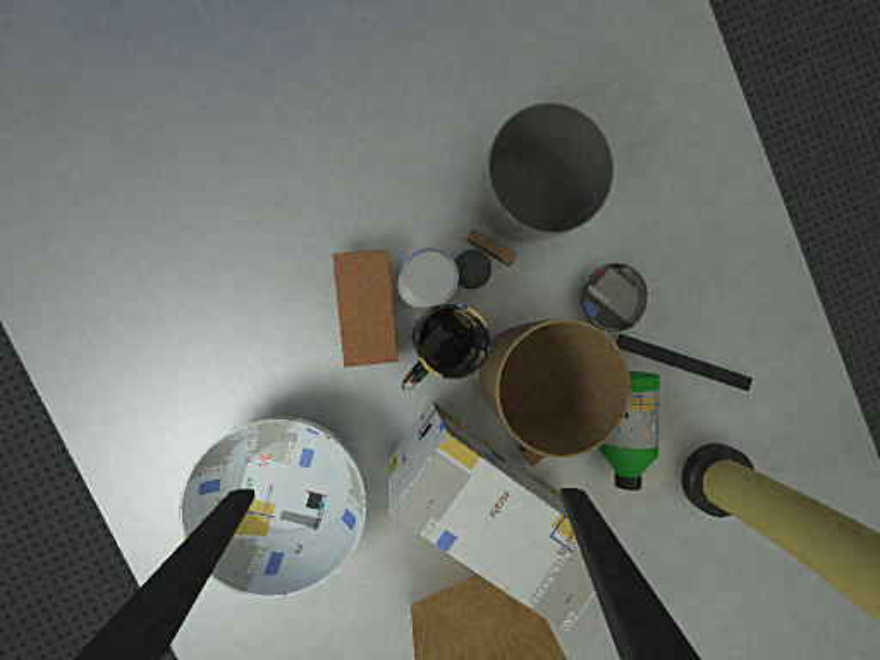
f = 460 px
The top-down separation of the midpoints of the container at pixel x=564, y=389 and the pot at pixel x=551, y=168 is 0.217 meters.
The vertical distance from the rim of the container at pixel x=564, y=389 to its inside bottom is 0.122 meters.
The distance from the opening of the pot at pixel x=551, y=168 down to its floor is 0.089 meters.
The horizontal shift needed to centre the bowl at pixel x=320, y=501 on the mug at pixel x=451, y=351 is 0.247 meters.
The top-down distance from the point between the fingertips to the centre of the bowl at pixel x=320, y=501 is 0.186 meters.
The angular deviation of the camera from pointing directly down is 7 deg.
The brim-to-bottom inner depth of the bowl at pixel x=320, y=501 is 0.068 meters.
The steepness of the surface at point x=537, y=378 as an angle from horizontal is 0 deg.
